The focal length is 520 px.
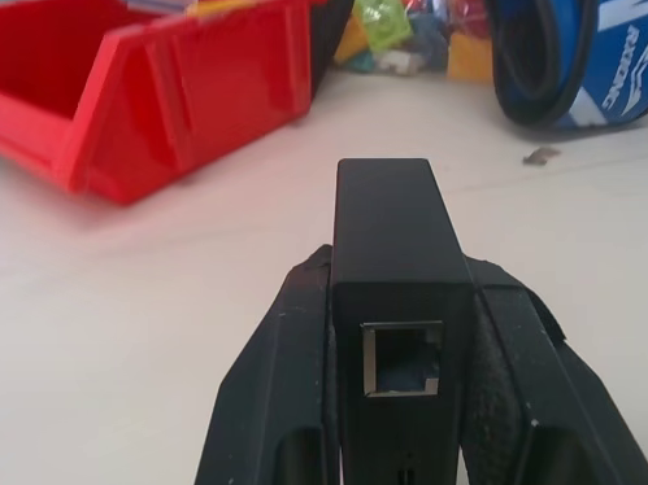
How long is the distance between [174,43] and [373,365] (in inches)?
8.55

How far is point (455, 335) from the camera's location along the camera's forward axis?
2.75 inches

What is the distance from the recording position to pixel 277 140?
32.2 cm

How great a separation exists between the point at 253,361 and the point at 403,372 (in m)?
0.02

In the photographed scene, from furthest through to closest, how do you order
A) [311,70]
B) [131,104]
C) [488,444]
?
[311,70] > [131,104] > [488,444]

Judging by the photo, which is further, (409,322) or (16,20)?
(16,20)

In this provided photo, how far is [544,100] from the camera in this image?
270mm

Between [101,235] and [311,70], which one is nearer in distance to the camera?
[101,235]

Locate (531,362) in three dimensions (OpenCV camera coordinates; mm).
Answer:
(25, 15, 61)

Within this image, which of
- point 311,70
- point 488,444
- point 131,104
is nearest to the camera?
point 488,444

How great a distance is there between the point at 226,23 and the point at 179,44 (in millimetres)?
32

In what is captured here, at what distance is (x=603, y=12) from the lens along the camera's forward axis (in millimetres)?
247

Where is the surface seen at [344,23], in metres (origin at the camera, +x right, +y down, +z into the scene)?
(0.015, -0.156, 0.358)

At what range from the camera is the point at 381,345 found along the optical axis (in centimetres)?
7.2

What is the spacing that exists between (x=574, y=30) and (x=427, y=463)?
24.7cm

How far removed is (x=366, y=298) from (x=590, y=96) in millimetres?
249

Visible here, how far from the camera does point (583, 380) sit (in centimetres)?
6.1

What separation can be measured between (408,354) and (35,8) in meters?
0.32

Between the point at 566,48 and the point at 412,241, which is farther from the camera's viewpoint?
the point at 566,48

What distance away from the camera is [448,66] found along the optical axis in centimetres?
37.1

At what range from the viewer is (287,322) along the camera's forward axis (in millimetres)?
69

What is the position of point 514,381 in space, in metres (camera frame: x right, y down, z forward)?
(0.023, 0.016, 0.060)

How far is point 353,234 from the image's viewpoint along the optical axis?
81 mm
